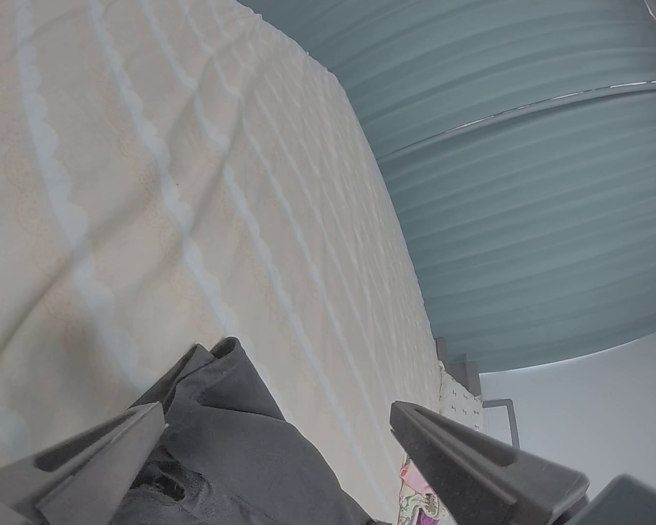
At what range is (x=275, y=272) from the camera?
0.825ft

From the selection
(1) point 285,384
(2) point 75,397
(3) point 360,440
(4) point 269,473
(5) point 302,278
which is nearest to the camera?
(2) point 75,397

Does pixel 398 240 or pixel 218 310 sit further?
pixel 398 240

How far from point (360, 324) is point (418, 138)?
1341mm

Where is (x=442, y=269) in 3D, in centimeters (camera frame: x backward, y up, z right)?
(-162.1, -3.7, 74.9)

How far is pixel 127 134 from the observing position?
13.3 cm

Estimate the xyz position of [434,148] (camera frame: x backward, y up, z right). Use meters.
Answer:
(-1.363, 0.644, 0.623)

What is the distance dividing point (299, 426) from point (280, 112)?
1.449 feet

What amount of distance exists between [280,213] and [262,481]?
269mm

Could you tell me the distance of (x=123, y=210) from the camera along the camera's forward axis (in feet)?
0.401

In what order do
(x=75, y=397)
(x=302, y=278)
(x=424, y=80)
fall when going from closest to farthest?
(x=75, y=397), (x=302, y=278), (x=424, y=80)

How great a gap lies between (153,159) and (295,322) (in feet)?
0.659

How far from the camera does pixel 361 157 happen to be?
845 millimetres

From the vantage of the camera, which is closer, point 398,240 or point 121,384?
point 121,384

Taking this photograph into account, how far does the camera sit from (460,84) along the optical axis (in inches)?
46.56

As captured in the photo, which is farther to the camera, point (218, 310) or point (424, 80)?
point (424, 80)

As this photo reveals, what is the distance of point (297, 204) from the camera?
0.332 m

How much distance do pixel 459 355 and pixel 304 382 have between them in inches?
77.60

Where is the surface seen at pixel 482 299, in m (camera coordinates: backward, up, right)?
(-1.594, -0.229, 1.051)

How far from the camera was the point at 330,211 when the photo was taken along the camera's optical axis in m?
0.436

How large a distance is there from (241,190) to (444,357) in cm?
185.7

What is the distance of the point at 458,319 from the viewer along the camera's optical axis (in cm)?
171.3

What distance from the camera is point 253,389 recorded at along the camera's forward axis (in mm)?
174
